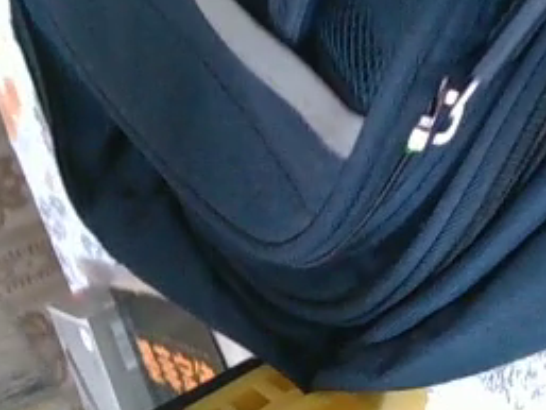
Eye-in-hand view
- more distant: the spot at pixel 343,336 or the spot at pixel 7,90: The spot at pixel 7,90.
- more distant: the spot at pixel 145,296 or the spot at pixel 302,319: The spot at pixel 145,296.
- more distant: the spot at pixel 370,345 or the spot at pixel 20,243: The spot at pixel 20,243.
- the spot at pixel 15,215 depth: 725 mm.
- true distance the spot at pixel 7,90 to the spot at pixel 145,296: 226 mm.
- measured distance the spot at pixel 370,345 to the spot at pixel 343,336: 10 mm.
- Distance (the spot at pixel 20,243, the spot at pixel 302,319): 559 mm.
